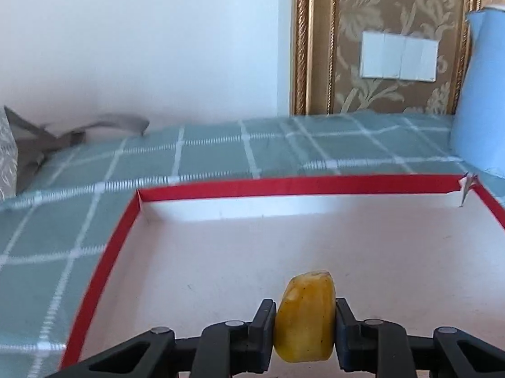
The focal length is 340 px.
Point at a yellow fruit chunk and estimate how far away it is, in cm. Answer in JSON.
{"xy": [303, 334], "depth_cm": 12.3}
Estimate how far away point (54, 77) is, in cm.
48.4
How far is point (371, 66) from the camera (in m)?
0.58
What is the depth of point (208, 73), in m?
0.59
